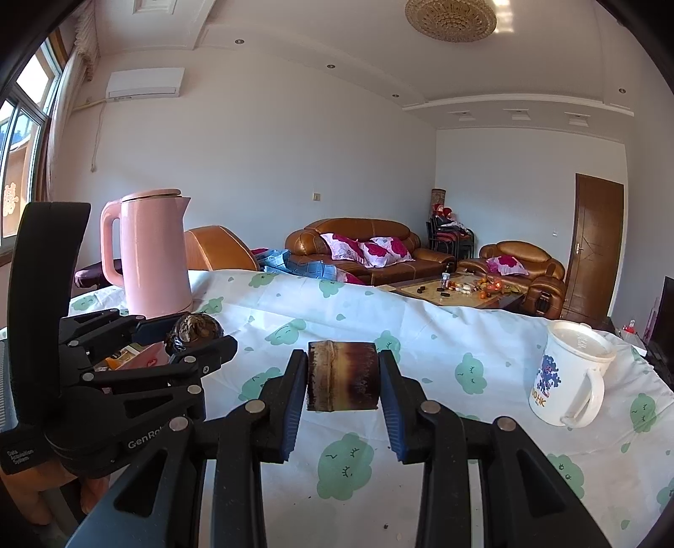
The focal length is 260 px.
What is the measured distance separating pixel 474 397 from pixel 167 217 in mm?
513

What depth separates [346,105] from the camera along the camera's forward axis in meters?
2.774

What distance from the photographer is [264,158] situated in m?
2.404

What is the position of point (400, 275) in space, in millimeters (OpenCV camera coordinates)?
(622, -154, 2622)

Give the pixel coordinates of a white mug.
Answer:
(569, 380)

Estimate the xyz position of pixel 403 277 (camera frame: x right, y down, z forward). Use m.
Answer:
(0.667, -0.138, 2.657)

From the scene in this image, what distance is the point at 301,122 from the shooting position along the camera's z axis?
2.509 m

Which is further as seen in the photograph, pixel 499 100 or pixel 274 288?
pixel 499 100

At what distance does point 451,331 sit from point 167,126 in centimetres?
274.1

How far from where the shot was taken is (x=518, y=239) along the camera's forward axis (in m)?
3.249

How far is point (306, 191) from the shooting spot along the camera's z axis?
282.0 centimetres

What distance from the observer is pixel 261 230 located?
2.609 metres

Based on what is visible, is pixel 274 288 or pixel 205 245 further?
pixel 205 245

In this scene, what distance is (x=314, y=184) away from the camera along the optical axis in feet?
9.354

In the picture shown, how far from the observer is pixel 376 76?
2480mm

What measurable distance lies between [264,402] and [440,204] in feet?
15.208
